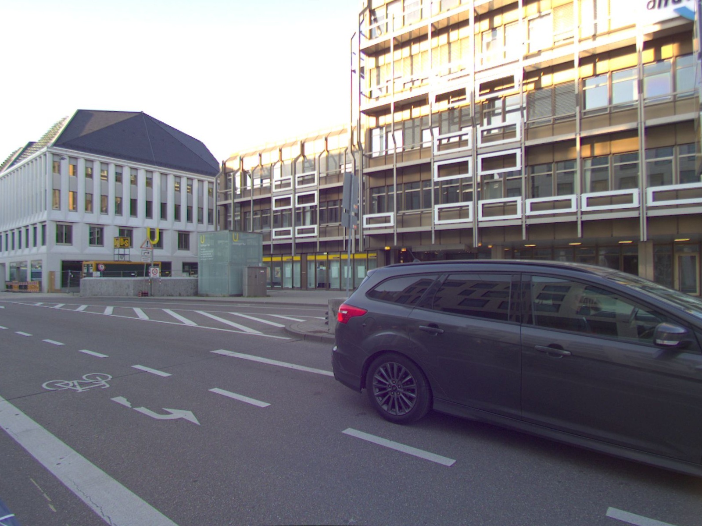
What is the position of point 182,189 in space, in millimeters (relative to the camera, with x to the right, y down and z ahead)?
(-19624, -8349, 49497)

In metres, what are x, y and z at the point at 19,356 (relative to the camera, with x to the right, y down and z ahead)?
(-5.69, 1.56, 7.12)

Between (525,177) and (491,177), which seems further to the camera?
(491,177)

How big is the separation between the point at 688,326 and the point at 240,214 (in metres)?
40.2

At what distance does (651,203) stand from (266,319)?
1813 cm

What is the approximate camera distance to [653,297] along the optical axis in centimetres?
308

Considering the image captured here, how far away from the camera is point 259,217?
140ft

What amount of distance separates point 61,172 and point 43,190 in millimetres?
2295

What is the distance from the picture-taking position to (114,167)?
43407mm

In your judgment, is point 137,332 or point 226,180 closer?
point 137,332

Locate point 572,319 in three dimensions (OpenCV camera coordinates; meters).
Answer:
(1.94, 0.48, 4.04)

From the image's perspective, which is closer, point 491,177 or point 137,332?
point 137,332

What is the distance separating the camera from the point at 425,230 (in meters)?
26.5

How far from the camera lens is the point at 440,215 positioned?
89.2ft

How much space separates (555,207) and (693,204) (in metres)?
5.46

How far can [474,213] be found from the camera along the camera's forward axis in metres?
24.9

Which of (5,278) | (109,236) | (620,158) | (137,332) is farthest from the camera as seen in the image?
(5,278)

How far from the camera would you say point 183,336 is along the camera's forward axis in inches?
359

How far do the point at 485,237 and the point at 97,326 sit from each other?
815 inches

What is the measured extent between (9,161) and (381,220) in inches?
2196

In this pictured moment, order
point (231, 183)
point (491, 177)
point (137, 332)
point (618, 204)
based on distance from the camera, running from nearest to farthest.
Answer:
point (137, 332) → point (618, 204) → point (491, 177) → point (231, 183)

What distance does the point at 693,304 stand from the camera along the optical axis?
301 cm

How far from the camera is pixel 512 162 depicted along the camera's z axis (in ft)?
81.9
